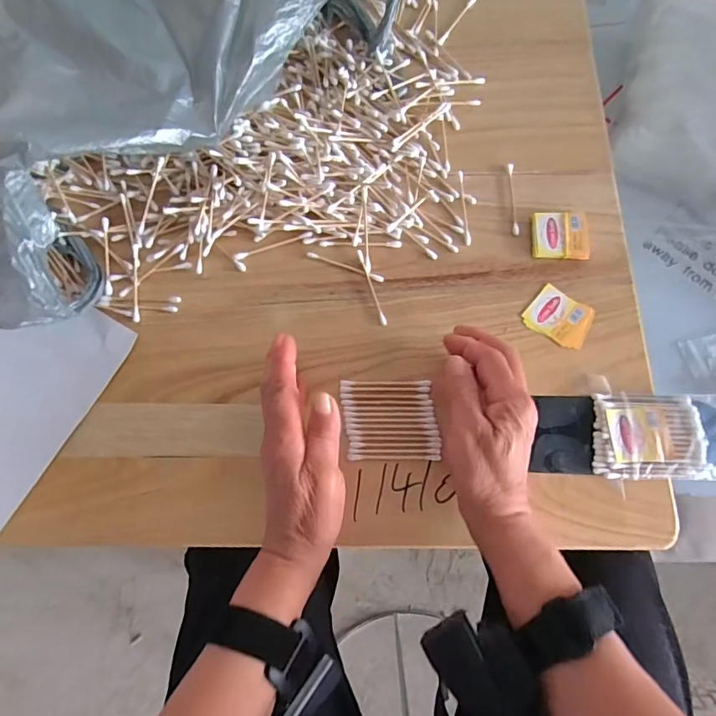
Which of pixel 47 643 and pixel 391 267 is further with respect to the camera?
pixel 47 643

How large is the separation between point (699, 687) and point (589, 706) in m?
0.791

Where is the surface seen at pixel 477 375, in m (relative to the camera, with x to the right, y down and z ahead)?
(0.083, 0.012, 0.330)

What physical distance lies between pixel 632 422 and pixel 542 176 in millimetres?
229

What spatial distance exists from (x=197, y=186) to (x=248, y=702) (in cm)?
38.3

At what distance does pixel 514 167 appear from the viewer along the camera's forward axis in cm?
43.5

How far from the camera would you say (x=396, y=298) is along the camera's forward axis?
0.405m

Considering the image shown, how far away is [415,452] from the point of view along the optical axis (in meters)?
0.369

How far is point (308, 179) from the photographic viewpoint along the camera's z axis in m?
0.414

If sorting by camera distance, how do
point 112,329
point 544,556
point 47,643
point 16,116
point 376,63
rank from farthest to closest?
point 47,643 → point 376,63 → point 112,329 → point 16,116 → point 544,556

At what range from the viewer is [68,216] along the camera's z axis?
0.433 m

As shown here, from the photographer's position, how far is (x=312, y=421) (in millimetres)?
310

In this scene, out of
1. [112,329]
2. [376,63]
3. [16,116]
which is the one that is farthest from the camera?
[376,63]

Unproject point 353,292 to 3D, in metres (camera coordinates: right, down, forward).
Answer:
(-0.004, -0.056, 0.408)

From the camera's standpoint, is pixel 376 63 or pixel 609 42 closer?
pixel 376 63

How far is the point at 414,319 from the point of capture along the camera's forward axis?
1.307ft

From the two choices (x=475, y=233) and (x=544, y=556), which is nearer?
(x=544, y=556)

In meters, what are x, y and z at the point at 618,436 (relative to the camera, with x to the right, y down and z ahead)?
(0.196, 0.059, 0.358)

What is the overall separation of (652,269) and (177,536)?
1.589 ft

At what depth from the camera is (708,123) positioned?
0.447m

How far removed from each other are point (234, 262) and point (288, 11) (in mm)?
210

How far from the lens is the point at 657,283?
455mm

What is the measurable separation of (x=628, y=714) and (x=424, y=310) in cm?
28.1
